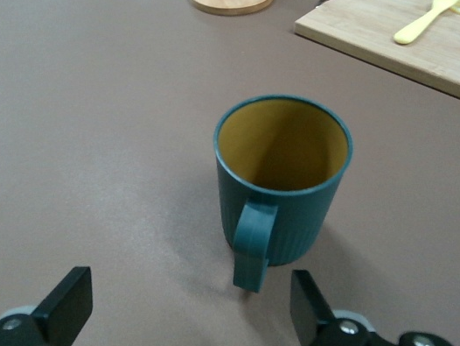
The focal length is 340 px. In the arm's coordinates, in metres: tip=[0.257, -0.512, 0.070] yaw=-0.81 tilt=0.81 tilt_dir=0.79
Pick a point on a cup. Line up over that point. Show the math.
Cup: at (283, 149)
Spot straight below the gripper: (202, 331)
Gap right in the image ≈ 0.064 m
Gap up in the image ≈ 0.114 m
Image right, in the arm's axes = (cos(yaw), sin(yaw)) = (cos(-0.81), sin(-0.81)) = (0.689, -0.724)
Image up, in the arm's axes = (-sin(yaw), cos(yaw)) = (0.724, 0.689)
Move = gap right × image right + gap up × image up = 0.064 × (0.689, -0.724) + 0.114 × (0.724, 0.689) = (0.127, 0.032) m
New position = tip + move = (0.257, -0.512) + (0.127, 0.032) = (0.384, -0.480) m
Distance to move = √(0.127² + 0.032²) = 0.131 m
Lined up before moving (within 0.02 m)? 0.131 ≥ 0.02, so no
